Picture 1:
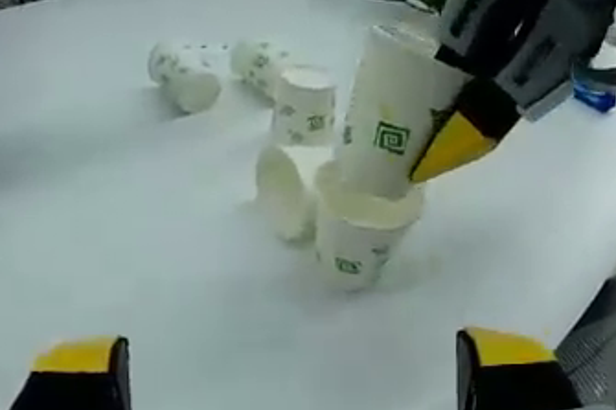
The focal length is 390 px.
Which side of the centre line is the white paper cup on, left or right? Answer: right
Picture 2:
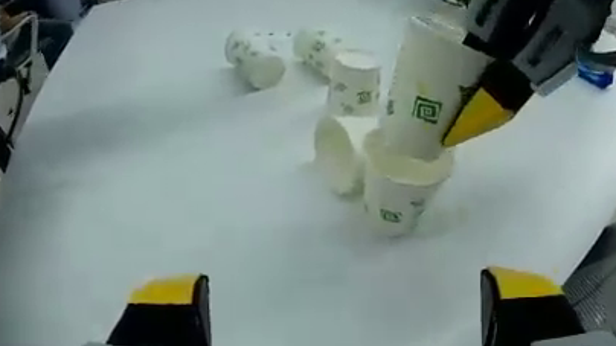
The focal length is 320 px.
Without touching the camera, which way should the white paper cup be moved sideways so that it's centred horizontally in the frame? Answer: left
